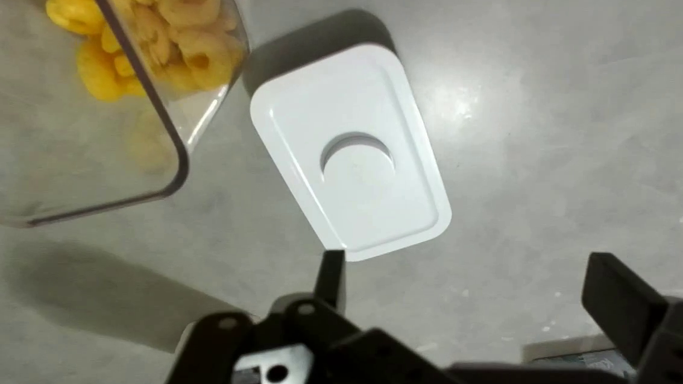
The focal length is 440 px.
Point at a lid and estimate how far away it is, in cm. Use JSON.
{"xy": [307, 96], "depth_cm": 28.4}
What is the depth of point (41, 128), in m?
0.330
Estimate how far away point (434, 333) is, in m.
0.475
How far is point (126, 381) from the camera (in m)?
0.506
